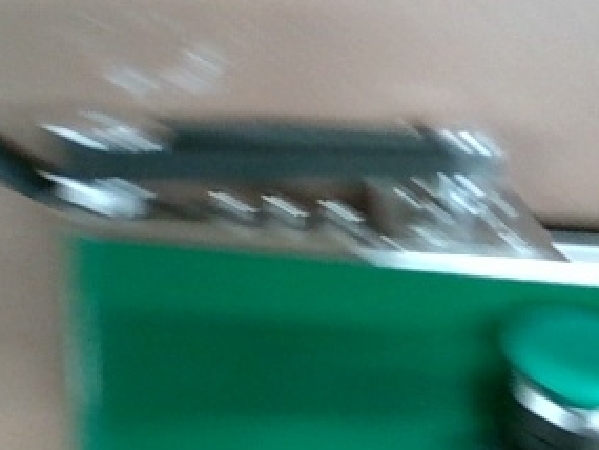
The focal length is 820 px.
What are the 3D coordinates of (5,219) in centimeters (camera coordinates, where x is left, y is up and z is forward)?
(10.1, 0.2, 28.8)

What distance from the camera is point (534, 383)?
21.8 centimetres

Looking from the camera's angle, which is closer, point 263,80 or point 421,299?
point 421,299

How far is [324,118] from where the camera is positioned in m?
0.273

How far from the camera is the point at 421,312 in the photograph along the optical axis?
0.223 metres

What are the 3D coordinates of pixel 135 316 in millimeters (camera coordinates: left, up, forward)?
(44, -25, 226)

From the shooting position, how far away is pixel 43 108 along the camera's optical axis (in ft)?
0.901

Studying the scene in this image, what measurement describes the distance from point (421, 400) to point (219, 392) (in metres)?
0.058

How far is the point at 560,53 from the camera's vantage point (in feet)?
0.864

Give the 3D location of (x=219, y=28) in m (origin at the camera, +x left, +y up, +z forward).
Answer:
(0.025, 0.063, 0.264)

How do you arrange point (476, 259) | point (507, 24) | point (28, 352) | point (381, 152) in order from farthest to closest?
point (28, 352), point (507, 24), point (381, 152), point (476, 259)

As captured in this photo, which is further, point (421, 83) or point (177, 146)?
point (421, 83)

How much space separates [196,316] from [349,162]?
61 mm

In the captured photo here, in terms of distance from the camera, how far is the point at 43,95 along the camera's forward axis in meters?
0.273

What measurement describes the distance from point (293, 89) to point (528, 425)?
0.129m

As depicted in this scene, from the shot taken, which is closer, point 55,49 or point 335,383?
point 335,383

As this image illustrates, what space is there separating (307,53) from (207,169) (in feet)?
0.221

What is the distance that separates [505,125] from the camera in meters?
0.273

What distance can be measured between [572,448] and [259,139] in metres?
0.124

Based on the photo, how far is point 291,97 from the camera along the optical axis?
27.1 cm

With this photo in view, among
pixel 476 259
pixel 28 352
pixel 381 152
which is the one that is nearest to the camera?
pixel 476 259

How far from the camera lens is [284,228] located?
223mm

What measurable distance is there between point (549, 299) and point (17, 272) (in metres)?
0.184
